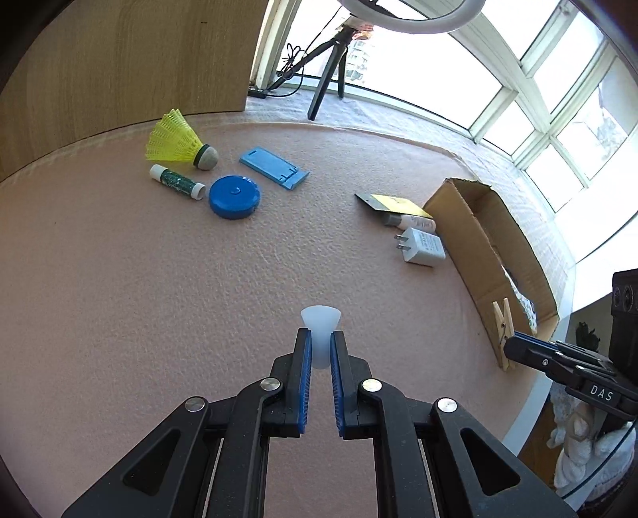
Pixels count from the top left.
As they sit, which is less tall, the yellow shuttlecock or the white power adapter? white power adapter
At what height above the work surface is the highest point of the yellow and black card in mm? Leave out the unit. 18
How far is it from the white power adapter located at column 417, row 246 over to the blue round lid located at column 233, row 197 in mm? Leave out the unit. 190
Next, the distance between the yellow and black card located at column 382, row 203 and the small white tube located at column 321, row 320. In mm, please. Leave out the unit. 202
